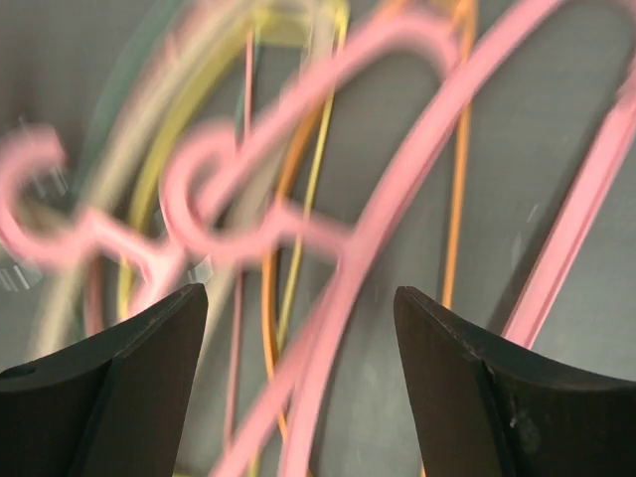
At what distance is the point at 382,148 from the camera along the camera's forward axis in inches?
10.82

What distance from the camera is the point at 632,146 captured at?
0.790 ft

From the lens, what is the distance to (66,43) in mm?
341

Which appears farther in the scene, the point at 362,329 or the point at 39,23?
the point at 39,23

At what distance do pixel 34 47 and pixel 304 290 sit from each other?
0.306 metres

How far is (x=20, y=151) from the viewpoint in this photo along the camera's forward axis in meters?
0.256

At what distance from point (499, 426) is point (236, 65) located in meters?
0.291

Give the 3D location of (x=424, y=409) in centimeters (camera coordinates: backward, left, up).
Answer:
(-11.4, -2.8, -4.6)

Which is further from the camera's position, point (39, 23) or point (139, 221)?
point (39, 23)

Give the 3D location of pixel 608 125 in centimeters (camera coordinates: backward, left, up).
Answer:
(-23.9, -16.0, 6.2)

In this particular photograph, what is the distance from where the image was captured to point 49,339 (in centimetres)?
28.6

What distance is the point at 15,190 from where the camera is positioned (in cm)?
26.2

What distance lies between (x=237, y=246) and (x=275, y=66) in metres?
0.136

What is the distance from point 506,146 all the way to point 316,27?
142mm

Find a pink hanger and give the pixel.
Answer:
(387, 219)

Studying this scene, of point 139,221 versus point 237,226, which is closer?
point 237,226

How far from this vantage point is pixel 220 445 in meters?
0.288

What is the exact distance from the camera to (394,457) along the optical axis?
0.261 m
